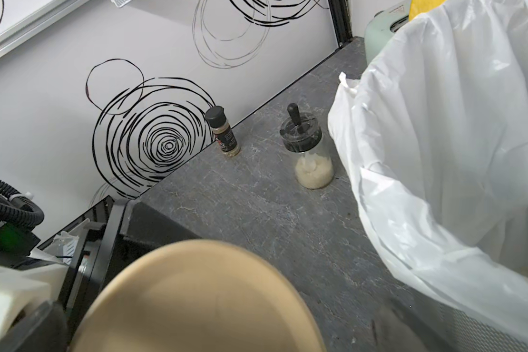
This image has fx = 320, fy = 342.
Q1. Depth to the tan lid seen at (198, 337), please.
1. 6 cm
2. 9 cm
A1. 2. 9 cm

